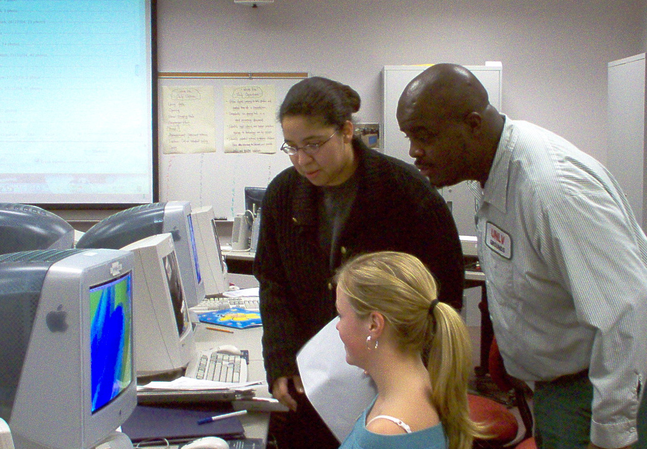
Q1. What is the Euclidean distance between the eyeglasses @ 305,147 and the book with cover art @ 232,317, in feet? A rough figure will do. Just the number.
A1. 4

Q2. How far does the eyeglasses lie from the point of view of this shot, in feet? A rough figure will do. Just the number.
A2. 8

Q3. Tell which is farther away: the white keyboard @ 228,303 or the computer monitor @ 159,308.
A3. white keyboard

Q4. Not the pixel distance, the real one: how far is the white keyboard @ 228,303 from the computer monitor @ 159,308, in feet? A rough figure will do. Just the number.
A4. 3

